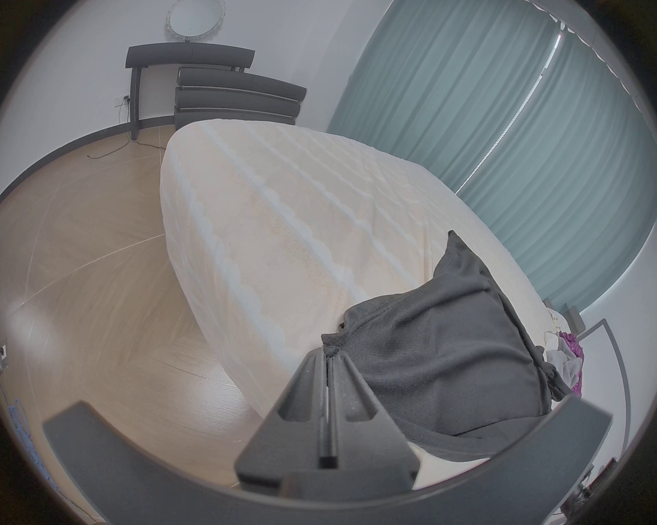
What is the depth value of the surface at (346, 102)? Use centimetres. 157.6cm, roughly.
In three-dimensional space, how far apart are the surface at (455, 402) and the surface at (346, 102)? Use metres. About 2.432m, straight-line.
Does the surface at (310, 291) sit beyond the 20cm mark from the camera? No.
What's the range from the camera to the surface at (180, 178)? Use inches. I'd estimate 6.9in.
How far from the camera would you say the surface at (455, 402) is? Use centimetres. Around 11.3cm.
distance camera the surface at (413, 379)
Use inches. The camera is 4.7in from the surface at (413, 379).
